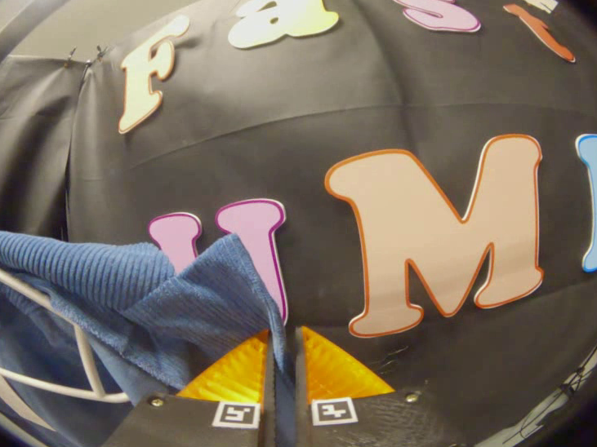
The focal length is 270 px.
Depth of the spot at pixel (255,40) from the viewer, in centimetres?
41.3 cm
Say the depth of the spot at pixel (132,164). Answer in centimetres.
46.8 cm
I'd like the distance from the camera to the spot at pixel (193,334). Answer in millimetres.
142 mm
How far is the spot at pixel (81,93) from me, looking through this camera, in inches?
21.6 in
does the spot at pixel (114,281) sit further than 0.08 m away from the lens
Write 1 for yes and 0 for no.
1
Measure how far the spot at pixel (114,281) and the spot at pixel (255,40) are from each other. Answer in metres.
0.553 m
